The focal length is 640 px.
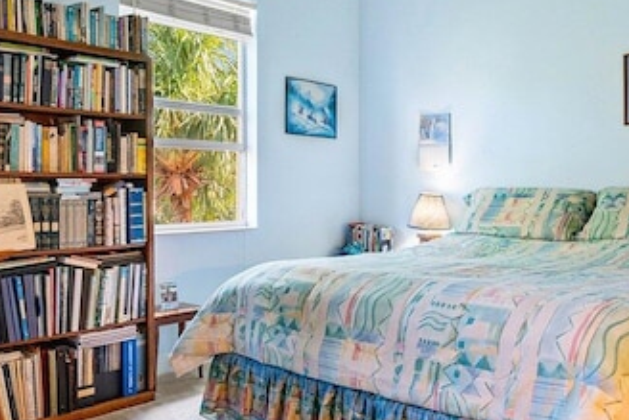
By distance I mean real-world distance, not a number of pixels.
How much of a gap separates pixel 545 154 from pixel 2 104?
2864mm

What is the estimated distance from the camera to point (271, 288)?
8.40ft

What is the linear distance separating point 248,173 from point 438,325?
2.48 meters

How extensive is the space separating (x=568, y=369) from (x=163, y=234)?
2.61 metres

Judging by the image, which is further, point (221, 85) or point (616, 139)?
point (221, 85)

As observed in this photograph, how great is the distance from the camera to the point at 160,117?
3879 millimetres

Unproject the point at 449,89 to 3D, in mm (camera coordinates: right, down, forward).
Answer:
(939, -837, 4300)

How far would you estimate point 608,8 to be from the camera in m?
3.46

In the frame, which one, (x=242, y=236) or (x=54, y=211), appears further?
(x=242, y=236)

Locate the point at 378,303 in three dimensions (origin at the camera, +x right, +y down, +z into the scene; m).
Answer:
(0.22, 0.32, 2.18)

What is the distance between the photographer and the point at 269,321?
2.52m

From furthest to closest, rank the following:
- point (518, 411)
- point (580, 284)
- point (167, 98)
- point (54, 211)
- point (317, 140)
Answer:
1. point (317, 140)
2. point (167, 98)
3. point (54, 211)
4. point (580, 284)
5. point (518, 411)

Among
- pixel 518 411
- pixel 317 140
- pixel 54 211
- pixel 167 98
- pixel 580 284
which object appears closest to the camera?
pixel 518 411

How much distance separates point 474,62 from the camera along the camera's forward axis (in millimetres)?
4152

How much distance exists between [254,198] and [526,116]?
182 cm

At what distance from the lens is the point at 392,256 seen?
2.97 metres

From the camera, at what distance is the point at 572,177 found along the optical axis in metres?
3.67

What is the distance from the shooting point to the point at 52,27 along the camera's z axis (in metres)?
2.99

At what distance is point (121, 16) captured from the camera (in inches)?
135

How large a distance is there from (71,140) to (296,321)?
4.61ft

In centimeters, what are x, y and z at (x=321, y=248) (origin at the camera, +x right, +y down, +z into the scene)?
(7, 27, 466)

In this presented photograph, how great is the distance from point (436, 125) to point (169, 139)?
1.75 m

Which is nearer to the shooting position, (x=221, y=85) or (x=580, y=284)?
(x=580, y=284)
